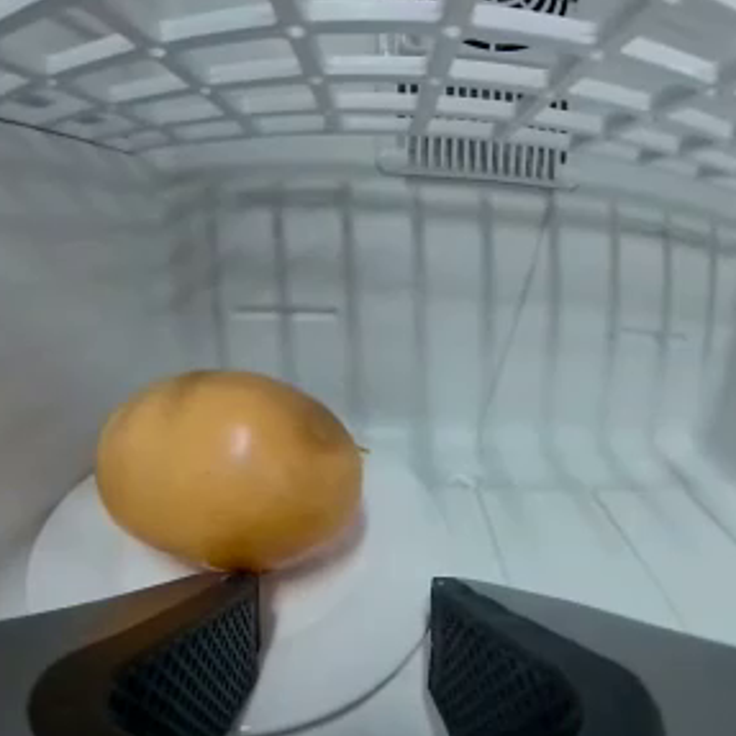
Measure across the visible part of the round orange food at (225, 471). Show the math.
Physical size ≈ 6.6 cm
Opposite edges: (96, 471), (362, 471)
Apparent size = 362 − 96 = 266 px
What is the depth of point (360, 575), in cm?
13.1
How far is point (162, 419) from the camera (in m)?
0.08
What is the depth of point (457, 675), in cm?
6.9
